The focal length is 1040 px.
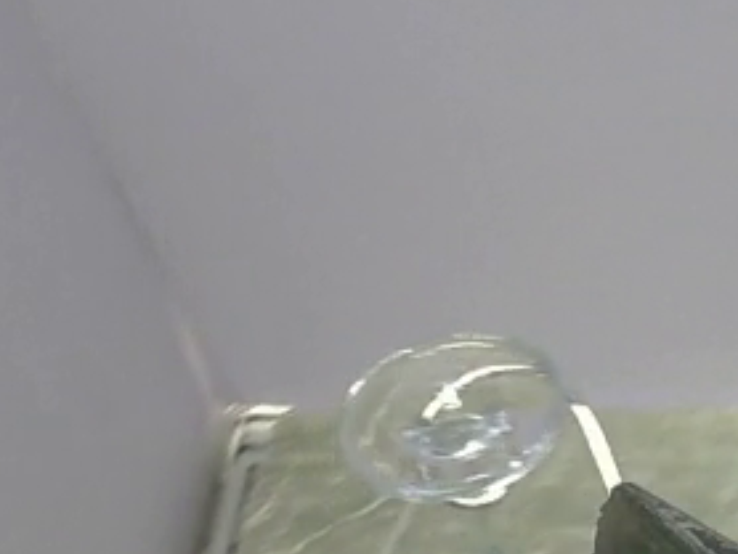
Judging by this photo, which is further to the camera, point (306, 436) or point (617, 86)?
point (306, 436)

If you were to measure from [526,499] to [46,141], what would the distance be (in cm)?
38.2

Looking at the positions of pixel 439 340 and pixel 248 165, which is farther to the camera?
pixel 439 340

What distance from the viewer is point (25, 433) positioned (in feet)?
1.819

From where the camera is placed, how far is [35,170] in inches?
23.32

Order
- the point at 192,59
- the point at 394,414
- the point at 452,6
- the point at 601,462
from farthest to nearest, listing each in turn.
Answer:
the point at 394,414 > the point at 601,462 > the point at 192,59 > the point at 452,6

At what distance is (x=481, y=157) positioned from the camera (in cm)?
62.2

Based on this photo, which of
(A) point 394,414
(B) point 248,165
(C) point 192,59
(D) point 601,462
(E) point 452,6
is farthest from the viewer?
(A) point 394,414

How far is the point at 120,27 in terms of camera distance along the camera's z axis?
0.599 m

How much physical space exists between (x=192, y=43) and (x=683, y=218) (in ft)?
0.997

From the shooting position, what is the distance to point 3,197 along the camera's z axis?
557 mm

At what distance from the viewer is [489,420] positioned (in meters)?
0.750

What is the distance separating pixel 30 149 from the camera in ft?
1.930

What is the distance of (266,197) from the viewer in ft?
2.202

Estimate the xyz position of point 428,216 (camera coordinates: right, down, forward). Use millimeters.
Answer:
(37, -37, 659)

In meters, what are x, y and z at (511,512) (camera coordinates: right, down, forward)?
(0.095, 0.158, 0.688)

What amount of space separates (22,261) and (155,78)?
136mm

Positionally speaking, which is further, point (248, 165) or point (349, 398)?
point (349, 398)

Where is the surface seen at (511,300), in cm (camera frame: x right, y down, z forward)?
(9.4, 1.7, 69.7)

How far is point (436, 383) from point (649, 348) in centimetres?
15.1

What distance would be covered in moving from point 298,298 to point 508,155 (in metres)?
0.193

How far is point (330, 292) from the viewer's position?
0.721 meters

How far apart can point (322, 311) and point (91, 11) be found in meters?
0.255
